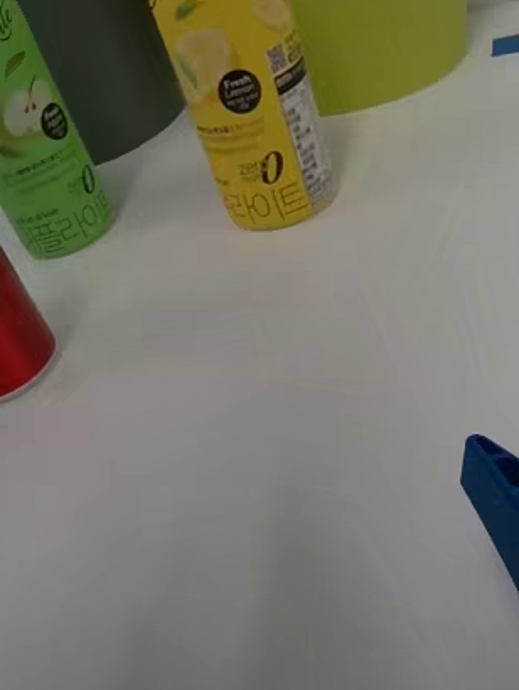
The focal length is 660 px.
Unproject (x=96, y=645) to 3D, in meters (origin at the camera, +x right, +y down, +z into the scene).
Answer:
(-0.048, 0.088, 0.201)

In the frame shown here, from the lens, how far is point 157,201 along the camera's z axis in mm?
429

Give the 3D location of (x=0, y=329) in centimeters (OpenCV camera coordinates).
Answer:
(-11.5, -0.7, 28.8)

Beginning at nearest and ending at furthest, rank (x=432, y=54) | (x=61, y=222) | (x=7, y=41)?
(x=7, y=41)
(x=61, y=222)
(x=432, y=54)

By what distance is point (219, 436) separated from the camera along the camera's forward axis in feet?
0.821

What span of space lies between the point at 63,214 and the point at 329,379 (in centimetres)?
21.8

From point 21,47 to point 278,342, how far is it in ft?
0.726

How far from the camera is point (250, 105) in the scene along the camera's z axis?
0.306 metres

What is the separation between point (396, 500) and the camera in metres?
0.209

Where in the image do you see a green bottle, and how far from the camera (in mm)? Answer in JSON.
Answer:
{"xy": [2, 93], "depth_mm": 342}

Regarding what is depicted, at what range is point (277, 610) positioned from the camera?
7.63 inches

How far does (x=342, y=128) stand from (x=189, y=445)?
26.7cm

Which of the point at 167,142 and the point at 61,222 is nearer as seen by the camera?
the point at 61,222

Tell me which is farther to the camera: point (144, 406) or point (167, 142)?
point (167, 142)

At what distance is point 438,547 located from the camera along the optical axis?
0.194 m

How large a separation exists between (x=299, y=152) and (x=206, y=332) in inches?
4.13

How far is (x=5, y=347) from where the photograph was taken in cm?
29.2

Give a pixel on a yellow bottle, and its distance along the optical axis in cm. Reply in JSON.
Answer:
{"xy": [231, 19], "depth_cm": 28.2}

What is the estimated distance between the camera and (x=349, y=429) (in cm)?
23.5
